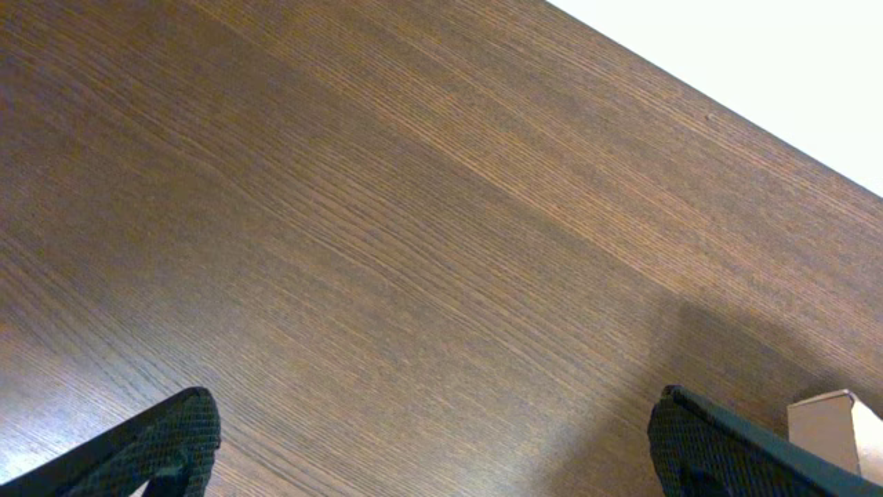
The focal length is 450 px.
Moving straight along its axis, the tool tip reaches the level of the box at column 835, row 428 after 15.5 centimetres.
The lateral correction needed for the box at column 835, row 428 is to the right.
